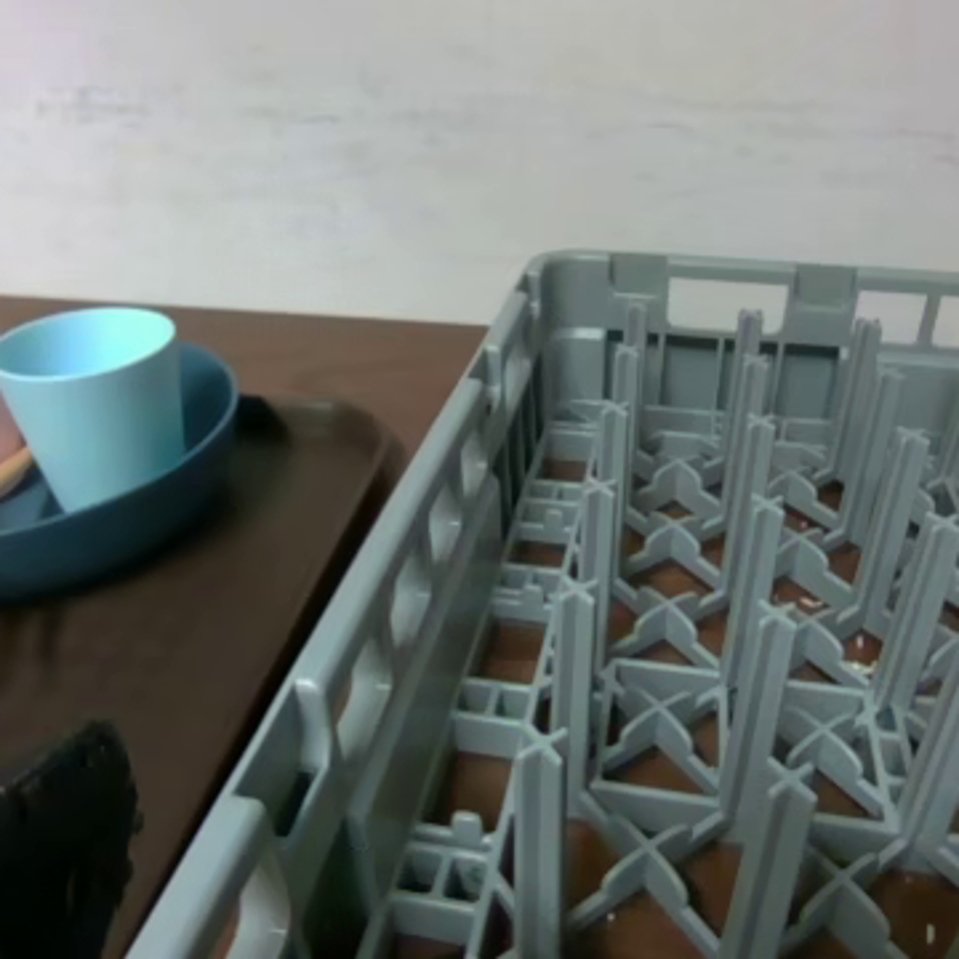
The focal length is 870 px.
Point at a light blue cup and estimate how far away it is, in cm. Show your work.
Location: (49, 355)
Endpoints: (24, 433), (177, 357)
Apparent size = sqrt((177 - 24)^2 + (433 - 357)^2) = 171 px
True size: about 6.9 cm
Depth = focal length * true size / apparent size = 870 * 6.9 / 171 = 35.1 cm
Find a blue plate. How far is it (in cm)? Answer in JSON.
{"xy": [30, 550], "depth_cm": 33.6}
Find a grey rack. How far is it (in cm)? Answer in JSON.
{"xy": [925, 547], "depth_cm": 28.3}
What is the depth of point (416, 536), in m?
0.255
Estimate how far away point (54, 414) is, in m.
0.352
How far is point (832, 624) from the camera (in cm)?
34.3
